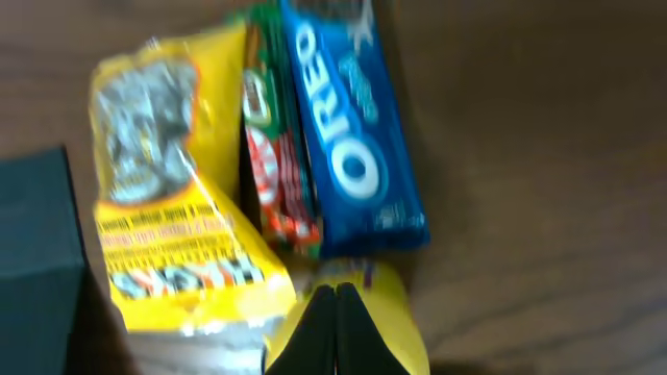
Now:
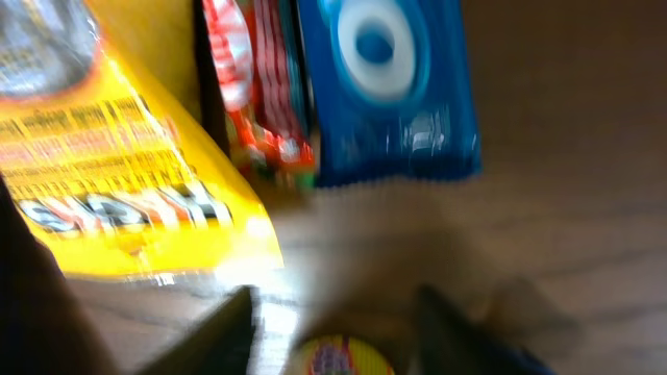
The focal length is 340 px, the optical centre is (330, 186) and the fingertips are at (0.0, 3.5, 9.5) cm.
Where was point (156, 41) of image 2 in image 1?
[220, 166]
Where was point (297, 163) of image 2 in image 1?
[308, 238]
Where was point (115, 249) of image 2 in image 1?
[175, 306]
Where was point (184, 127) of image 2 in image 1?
[238, 219]
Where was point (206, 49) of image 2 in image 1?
[249, 169]
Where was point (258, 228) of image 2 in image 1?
[282, 285]
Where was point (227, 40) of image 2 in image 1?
[263, 163]
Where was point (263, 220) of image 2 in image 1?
[285, 278]
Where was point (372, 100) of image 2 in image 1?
[354, 198]
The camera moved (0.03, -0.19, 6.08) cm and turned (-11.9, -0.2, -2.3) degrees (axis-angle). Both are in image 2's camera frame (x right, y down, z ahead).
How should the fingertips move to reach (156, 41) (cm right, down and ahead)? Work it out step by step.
Same point in image 1: (220, 166)
Lens distortion: small
Corrected for the turn = (220, 166) rotated by (11.9, 0.2, 2.3) degrees = (220, 89)
Shift in x = 220 - 156 = 64 px
Pixels from centre = 220 - 330 = -110 px
Depth = (focal length * move right - pixels from centre * move ahead) / shift = (340 * 0.03 - (-110) * 6.08) / 64 = (10.2 - (-668.8)) / 64 = 679 / 64 = 10.6 cm
Right of the camera = (x - centre x) * depth / focal length = (156 - 330) * 10.6 / 340 = -5.4 cm
Down from the camera = (y - centre y) * depth / focal length = (41 - 186) * 10.6 / 340 = -4.5 cm
From the fingertips = (right, down, depth) - fingertips = (-5.4, -4.5, 10.6) - (0.0, 3.5, 9.5) = (-5.4, -8.0, 1.1) cm
Between the fingers? no
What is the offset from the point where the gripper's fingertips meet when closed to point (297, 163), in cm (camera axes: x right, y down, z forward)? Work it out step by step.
Same point in image 1: (308, 238)
Lens distortion: small
Corrected for the turn = (308, 238) rotated by (11.9, 0.2, 2.3) degrees = (309, 166)
Shift in x = 309 - 297 = 12 px
Pixels from centre = 309 - 330 = -21 px
Depth = (focal length * move right - pixels from centre * move ahead) / shift = (340 * 0.03 - (-21) * 6.08) / 12 = (10.2 - (-127.68)) / 12 = 137.88 / 12 = 11.5 cm
Right of the camera = (x - centre x) * depth / focal length = (297 - 330) * 11.5 / 340 = -1.1 cm
Down from the camera = (y - centre y) * depth / focal length = (163 - 186) * 11.5 / 340 = -0.8 cm
From the fingertips = (right, down, depth) - fingertips = (-1.1, -0.8, 11.5) - (0.0, 3.5, 9.5) = (-1.1, -4.3, 2.0) cm
Between the fingers? no
